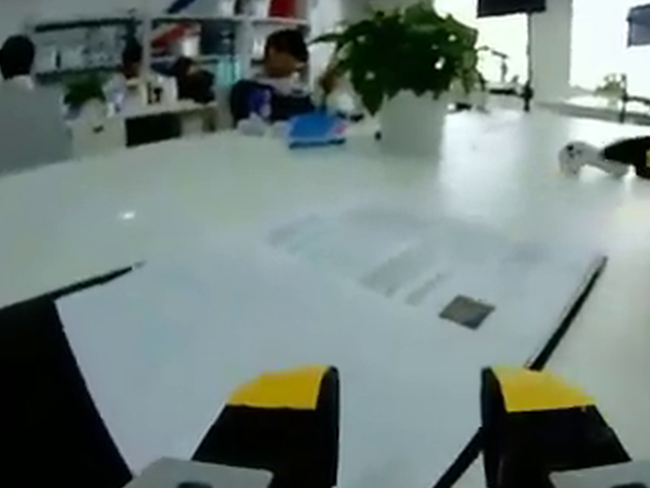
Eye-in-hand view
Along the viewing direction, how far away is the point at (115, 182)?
About 69 centimetres.
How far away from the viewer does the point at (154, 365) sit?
The point at (154, 365) sits about 23 centimetres away.
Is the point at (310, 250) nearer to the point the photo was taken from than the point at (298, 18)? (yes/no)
yes
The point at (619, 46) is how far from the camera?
Somewhere near 354 centimetres.
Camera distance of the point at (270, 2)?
Maybe 520 centimetres.
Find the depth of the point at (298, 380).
It's roughly 10 centimetres from the lens.
